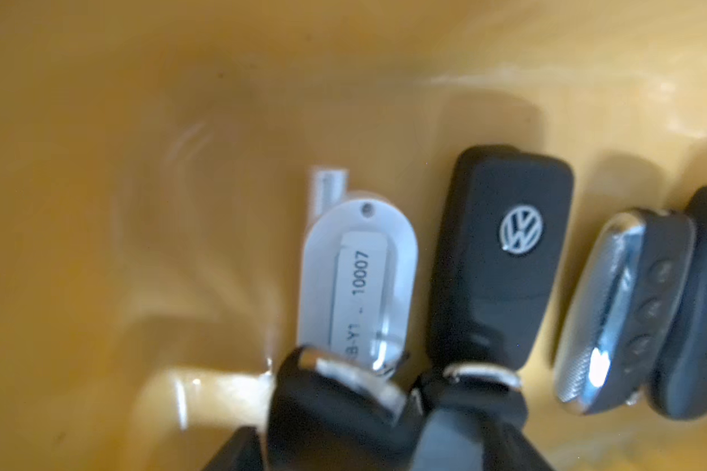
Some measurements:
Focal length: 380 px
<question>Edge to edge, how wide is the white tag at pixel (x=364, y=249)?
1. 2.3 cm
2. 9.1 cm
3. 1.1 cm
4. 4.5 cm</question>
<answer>3</answer>
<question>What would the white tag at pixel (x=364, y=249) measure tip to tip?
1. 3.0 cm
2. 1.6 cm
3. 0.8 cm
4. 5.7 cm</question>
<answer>1</answer>
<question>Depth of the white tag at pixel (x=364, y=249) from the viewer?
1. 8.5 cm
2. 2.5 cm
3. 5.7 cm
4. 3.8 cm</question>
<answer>1</answer>
